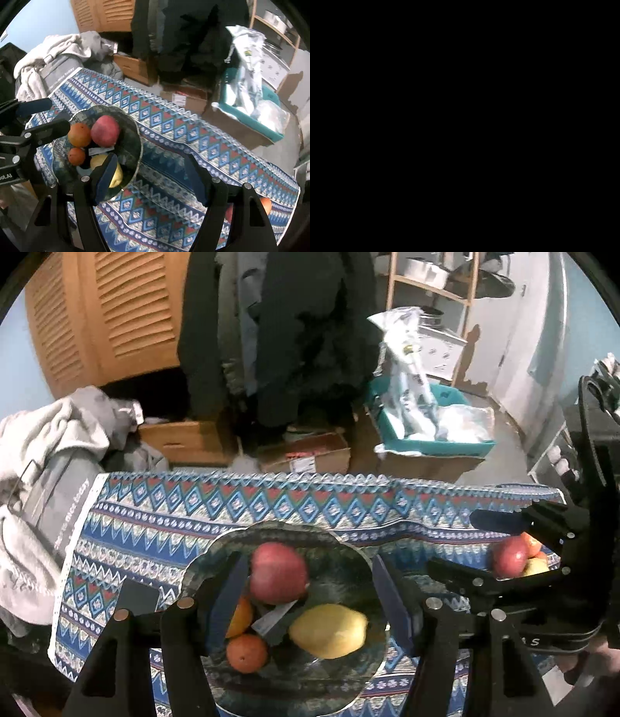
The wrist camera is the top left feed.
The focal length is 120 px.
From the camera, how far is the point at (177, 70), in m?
0.469 metres
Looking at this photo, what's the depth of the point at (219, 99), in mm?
389 millimetres
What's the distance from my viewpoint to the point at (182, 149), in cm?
23.5 centimetres
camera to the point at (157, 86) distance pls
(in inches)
34.1 inches
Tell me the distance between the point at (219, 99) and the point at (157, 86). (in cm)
55.6 centimetres
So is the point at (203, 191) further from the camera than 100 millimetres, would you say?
No
